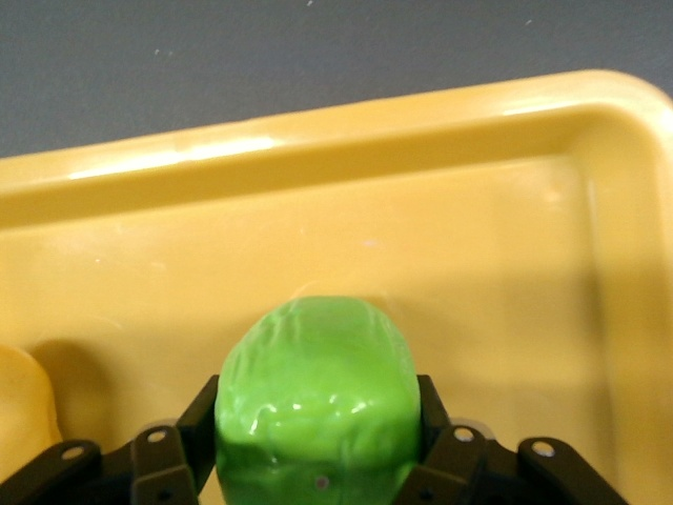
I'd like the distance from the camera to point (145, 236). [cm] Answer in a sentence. The depth of point (145, 236) is 18.7 centimetres.
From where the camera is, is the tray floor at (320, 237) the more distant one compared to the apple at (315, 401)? yes
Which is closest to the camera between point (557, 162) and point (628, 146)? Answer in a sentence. When point (557, 162) and point (628, 146) are compared by distance to the camera, the closer is point (628, 146).
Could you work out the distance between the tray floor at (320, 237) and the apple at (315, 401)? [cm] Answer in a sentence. The distance separating the tray floor at (320, 237) and the apple at (315, 401) is roughly 8.0 centimetres.
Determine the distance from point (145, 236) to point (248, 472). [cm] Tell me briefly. Straight-line distance, point (145, 236) to point (248, 472): 11.8 centimetres.
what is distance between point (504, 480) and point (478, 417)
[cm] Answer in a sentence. The distance of point (504, 480) from point (478, 417) is about 8.1 centimetres.
